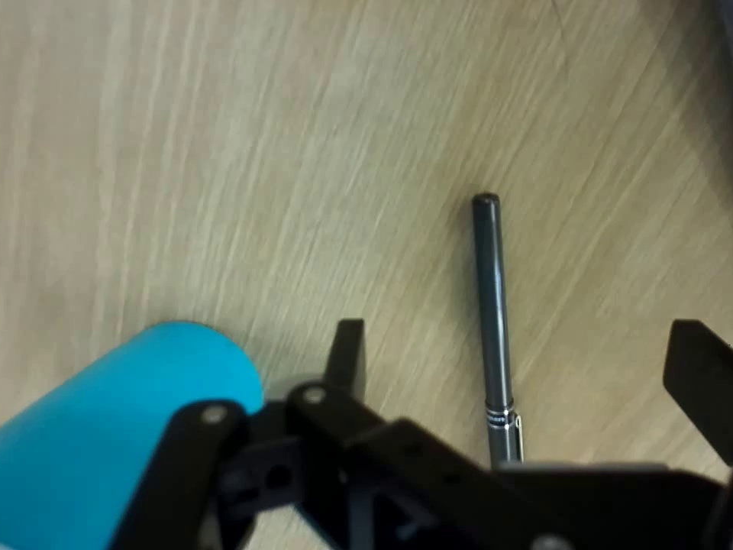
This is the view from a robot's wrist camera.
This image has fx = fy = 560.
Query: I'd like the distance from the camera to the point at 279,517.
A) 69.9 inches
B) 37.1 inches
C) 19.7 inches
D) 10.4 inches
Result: D)
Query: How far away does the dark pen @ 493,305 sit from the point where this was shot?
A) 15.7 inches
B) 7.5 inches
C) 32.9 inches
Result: B)
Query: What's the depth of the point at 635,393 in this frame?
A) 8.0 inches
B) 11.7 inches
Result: A)
